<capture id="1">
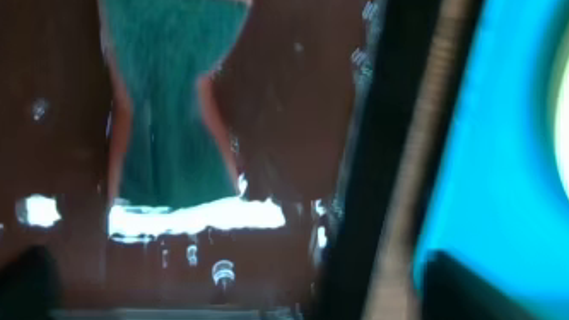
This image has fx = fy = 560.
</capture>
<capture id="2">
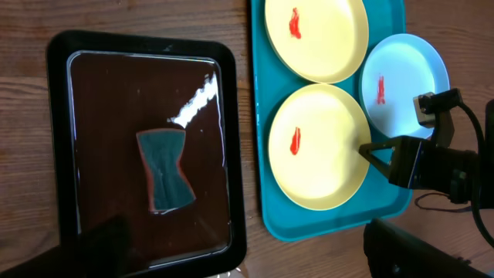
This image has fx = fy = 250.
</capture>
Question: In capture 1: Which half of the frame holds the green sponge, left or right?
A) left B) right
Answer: A

